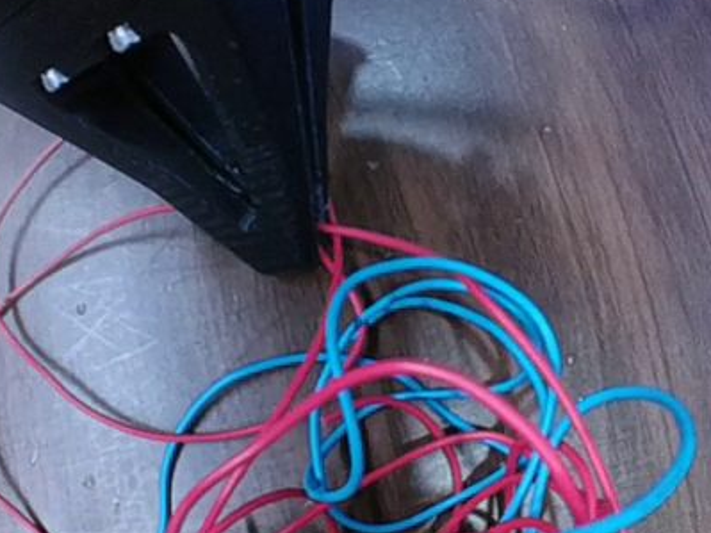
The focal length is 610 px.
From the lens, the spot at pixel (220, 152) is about 13 cm away.
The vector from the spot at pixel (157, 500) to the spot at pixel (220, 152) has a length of 8 cm.
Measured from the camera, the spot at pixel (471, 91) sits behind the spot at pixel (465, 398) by 2 cm.
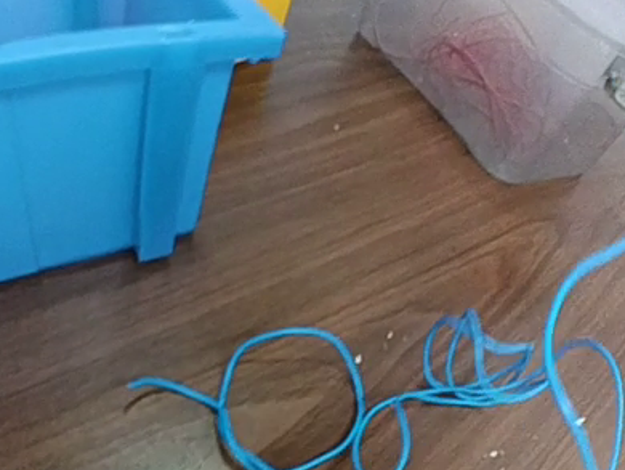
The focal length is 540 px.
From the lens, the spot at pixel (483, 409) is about 23 cm away.
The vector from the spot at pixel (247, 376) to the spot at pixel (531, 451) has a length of 14 cm.
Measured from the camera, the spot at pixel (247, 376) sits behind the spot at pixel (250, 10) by 3 cm.
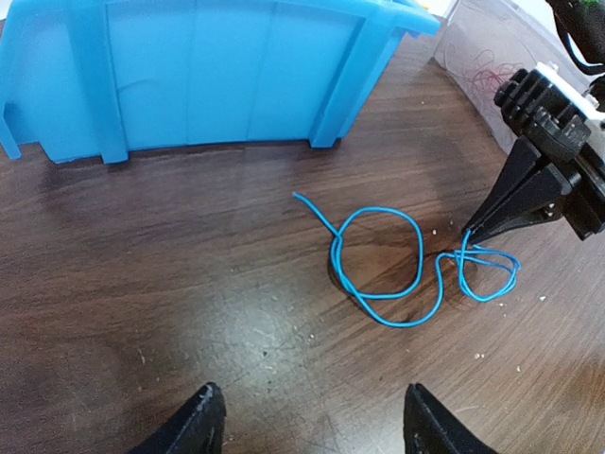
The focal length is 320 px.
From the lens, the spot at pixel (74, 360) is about 11 cm away.
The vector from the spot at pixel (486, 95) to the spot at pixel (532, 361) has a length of 29 cm.
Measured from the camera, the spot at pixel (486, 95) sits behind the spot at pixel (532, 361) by 12 cm.
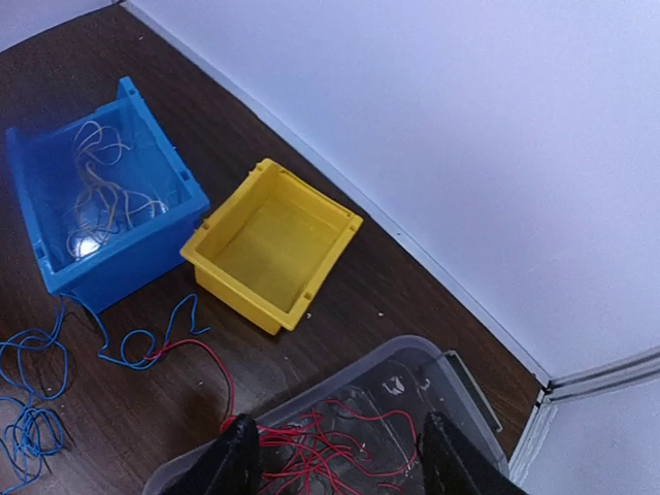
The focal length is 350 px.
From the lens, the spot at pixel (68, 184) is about 34 cm away.
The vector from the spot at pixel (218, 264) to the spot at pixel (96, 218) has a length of 16 cm.
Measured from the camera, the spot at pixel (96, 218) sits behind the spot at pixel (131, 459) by 9 cm.
